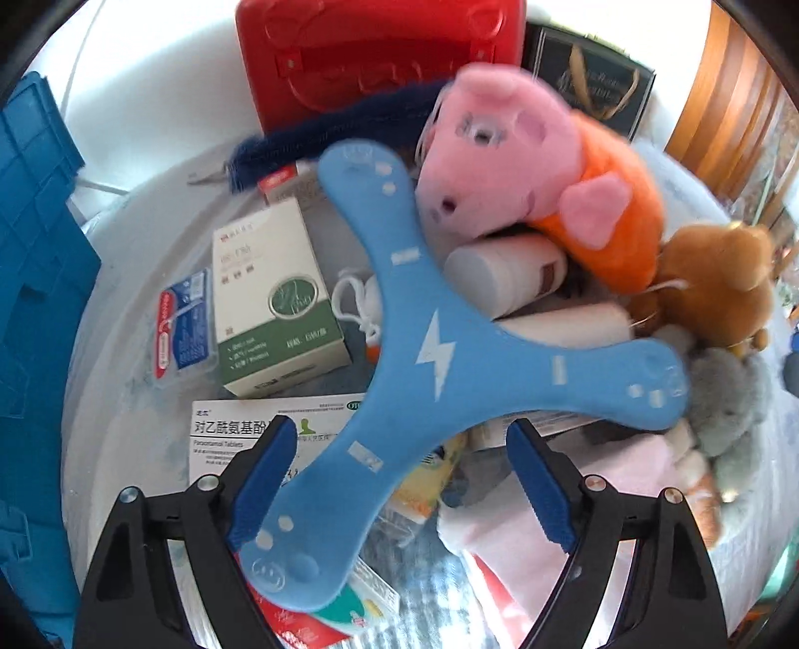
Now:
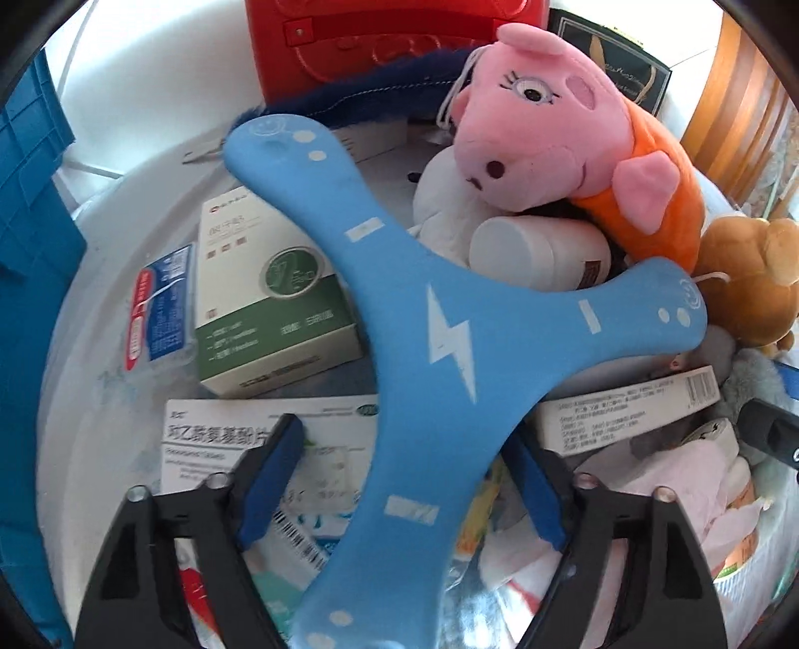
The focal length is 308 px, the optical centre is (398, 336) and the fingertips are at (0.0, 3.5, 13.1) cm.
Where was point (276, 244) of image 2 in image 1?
[280, 272]
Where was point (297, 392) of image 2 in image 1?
[300, 392]
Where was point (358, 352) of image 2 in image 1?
[348, 360]
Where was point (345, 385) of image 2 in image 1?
[337, 386]
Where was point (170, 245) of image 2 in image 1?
[184, 267]
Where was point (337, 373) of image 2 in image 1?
[331, 377]
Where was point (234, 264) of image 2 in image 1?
[245, 289]
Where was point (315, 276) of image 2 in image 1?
[312, 301]
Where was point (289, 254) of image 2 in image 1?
[291, 282]
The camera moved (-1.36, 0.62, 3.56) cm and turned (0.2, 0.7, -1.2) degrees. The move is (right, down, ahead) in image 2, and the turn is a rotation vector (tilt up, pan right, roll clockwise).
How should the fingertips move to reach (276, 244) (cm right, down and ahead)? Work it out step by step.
Match in image 1: (280, 272)
Lens distortion: too large to triangulate
Estimated depth ≈ 14.5 cm
Right of the camera ≈ -6.3 cm
Down from the camera ≈ -4.8 cm
From the fingertips = (right, down, depth) - fingertips = (-6.3, -4.8, 14.5) - (0.0, 3.5, 13.1) = (-6.3, -8.3, 1.4) cm
Between the fingers? no
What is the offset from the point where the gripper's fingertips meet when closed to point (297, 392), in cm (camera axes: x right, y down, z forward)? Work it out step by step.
Match in image 1: (300, 392)
Lens distortion: small
Corrected for the turn = (300, 392) rotated by (-0.2, -0.7, 1.2) degrees = (295, 391)
Disparity in x = 295 - 297 = -2 px, too small to triangulate
Estimated depth ≈ 14.2 cm
Right of the camera ≈ -4.9 cm
Down from the camera ≈ 2.7 cm
From the fingertips = (right, down, depth) - fingertips = (-4.9, 2.7, 14.2) - (0.0, 3.5, 13.1) = (-4.9, -0.8, 1.1) cm
Between the fingers? maybe
